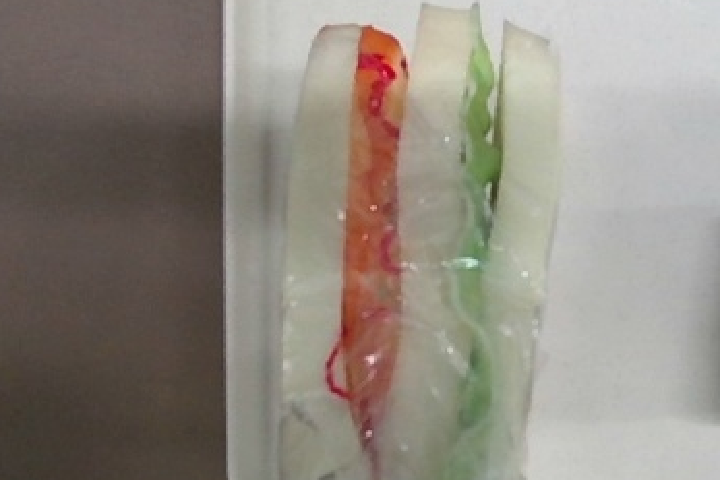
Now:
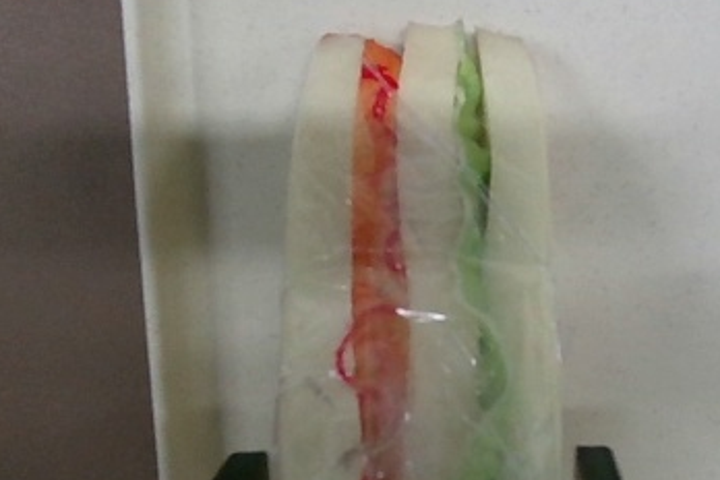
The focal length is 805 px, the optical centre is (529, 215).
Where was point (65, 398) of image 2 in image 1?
[152, 281]
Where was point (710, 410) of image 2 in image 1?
[620, 309]
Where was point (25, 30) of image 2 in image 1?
[144, 10]
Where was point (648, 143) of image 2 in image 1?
[586, 118]
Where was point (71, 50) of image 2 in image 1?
[176, 27]
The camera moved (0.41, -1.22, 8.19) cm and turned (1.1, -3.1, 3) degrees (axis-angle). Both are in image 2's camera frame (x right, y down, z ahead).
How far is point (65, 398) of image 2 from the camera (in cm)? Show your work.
Match in image 1: (152, 281)
Lens distortion: small
With the camera's turn undone = (152, 281) rotated by (-1.1, 3.1, -3) degrees = (207, 313)
Disparity in x = 207 − 65 = 142 px
Pixels from centre = 207 − 529 = -322 px
Depth = (focal length × move right − pixels from centre × move ahead) / disparity = (805 × 0.41 − (-322) × 8.19) / 142 = (330.05 − (-2637.18)) / 142 = 2967.23 / 142 = 20.9 cm
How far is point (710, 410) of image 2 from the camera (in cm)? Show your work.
Match in image 1: (620, 309)
Lens distortion: small
With the camera's turn undone = (620, 309) rotated by (-1.1, 3.1, -3) degrees = (670, 319)
Disparity in y = 319 − 410 = -91 px
Pixels from centre = 319 − 215 = 104 px
Depth = (focal length × move down − pixels from centre × move ahead) / disparity = (805 × (-1.22) − 104 × 8.19) / (-91) = (-982.1 − 851.76) / (-91) = -1833.86 / (-91) = 20.2 cm
